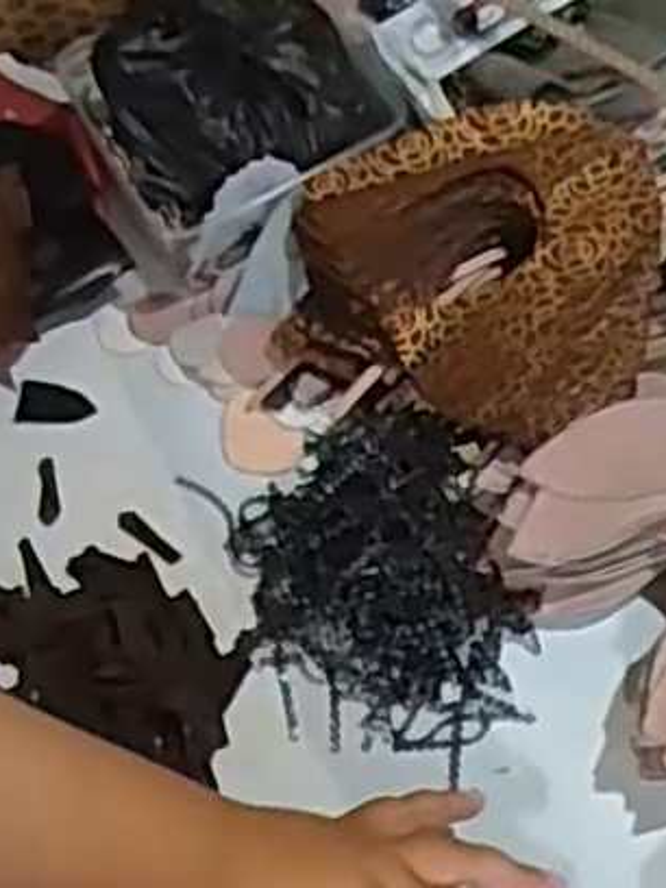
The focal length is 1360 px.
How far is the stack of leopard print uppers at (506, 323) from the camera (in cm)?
70.2
